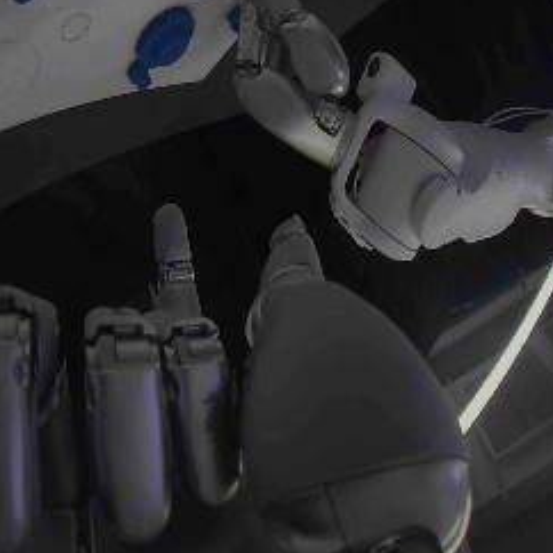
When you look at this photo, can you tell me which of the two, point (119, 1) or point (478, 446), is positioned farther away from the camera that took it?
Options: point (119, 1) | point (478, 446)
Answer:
point (478, 446)
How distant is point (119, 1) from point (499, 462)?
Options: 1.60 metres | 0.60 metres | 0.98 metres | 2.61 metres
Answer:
2.61 metres
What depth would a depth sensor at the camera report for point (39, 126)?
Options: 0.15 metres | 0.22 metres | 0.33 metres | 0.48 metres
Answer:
0.22 metres
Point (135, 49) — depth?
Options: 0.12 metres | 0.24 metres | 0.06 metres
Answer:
0.24 metres
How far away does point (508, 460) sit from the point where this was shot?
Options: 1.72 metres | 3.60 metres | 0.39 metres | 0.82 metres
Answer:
1.72 metres
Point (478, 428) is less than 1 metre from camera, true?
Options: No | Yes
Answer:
No
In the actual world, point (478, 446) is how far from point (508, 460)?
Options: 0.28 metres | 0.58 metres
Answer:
0.28 metres
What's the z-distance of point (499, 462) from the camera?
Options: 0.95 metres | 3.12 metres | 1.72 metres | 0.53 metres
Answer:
1.72 metres
